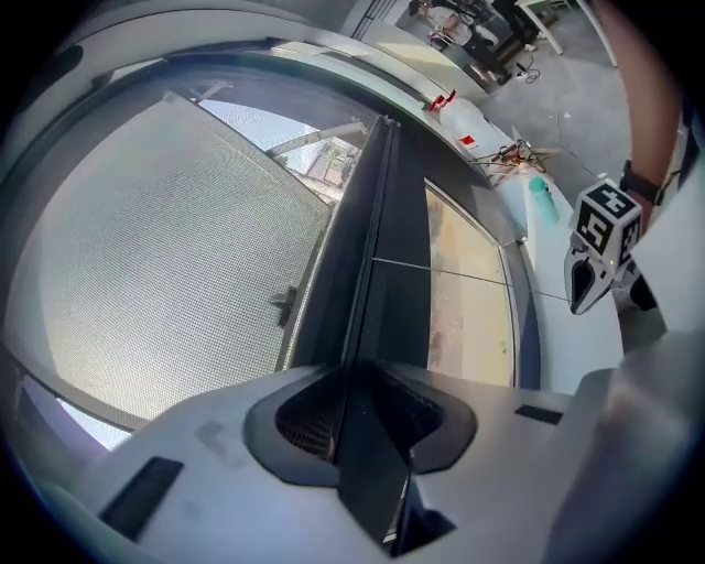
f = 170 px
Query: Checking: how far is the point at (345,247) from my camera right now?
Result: The point at (345,247) sits about 12.6 centimeters away.
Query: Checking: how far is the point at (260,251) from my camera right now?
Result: The point at (260,251) sits about 42.9 centimeters away.
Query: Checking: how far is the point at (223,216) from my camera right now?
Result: The point at (223,216) sits about 35.7 centimeters away.
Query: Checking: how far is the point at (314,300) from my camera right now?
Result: The point at (314,300) sits about 11.1 centimeters away.
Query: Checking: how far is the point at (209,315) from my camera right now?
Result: The point at (209,315) sits about 31.0 centimeters away.
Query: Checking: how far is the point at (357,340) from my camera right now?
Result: The point at (357,340) sits about 10.9 centimeters away.
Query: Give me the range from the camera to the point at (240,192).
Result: The camera is 39.5 centimeters from the point at (240,192).
